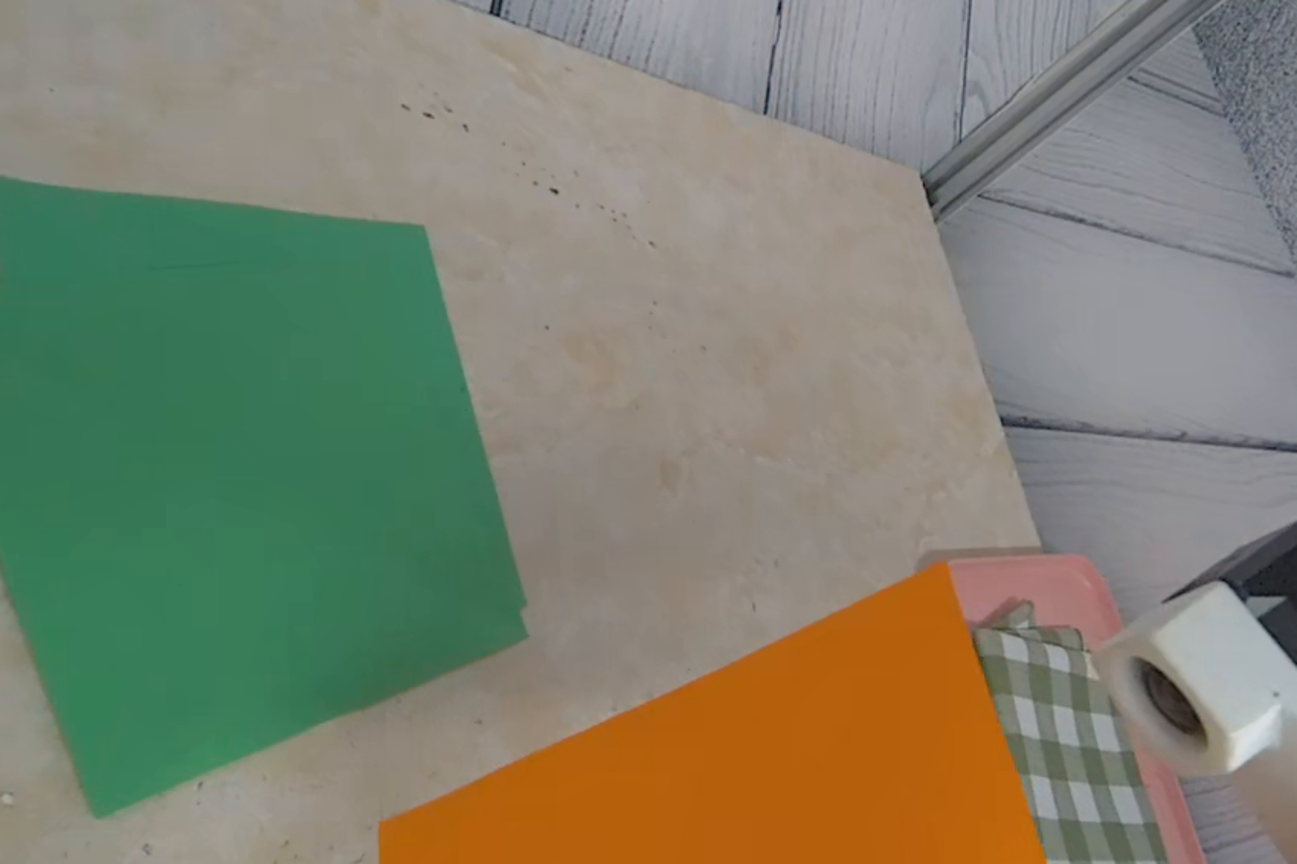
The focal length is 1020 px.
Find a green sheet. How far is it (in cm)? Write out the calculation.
Position in the image: (203, 400)
Endpoints: (133, 197), (332, 716)
Span in pixels = √((332 − 133)² + (716 − 197)²) = 556 px
Physical span ≈ 21.8 cm
Depth = focal length × physical span / span in pixels = 1020 × 21.8 / 556 = 40.0 cm
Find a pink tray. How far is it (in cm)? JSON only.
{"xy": [997, 577], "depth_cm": 69.8}
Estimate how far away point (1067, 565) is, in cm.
75.5
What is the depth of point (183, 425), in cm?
40.6
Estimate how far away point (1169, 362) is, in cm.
74.6
